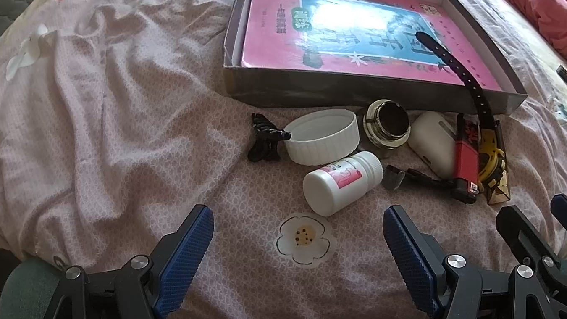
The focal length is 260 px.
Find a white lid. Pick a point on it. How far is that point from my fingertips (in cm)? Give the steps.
Where the fingertips would meet: at (300, 206), depth ≈ 13.1 cm
White lid: at (321, 137), depth ≈ 17.2 cm
Forward = object depth - fingertip depth = 17.2 - 13.1 = 4.1 cm
Right of the fingertips ≈ 1.4 cm
Down from the fingertips ≈ -3.6 cm
Distance = sqrt(forward^2 + right^2 + down^2) = sqrt(4.1^2 + 1.4^2 + (-3.6)^2) = 5.6 cm
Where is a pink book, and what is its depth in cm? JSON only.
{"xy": [347, 36], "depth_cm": 24.8}
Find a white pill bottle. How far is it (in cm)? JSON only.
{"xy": [340, 183], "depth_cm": 14.0}
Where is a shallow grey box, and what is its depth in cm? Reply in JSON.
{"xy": [347, 93], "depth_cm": 18.8}
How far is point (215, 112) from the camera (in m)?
0.169
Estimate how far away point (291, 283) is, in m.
0.136
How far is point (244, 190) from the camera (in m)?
0.157
